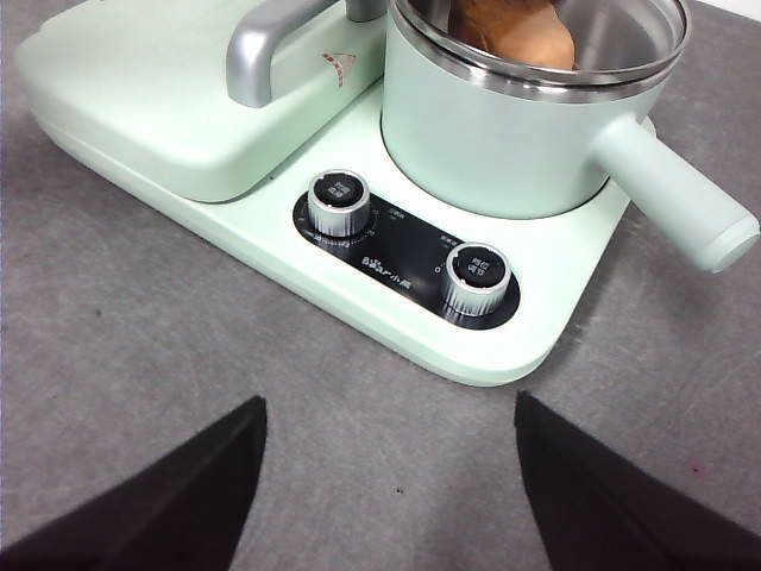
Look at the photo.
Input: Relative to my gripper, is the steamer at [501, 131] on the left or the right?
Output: Should be right.
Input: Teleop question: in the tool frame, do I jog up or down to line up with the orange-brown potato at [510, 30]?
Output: Move the gripper up.
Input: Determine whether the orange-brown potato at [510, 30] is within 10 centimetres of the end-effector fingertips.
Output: no
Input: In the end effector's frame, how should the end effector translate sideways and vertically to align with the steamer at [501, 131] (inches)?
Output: Move the gripper 2.1 inches to the right and 1.8 inches up.
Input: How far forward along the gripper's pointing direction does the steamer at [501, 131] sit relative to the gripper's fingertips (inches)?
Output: Still 6.7 inches.
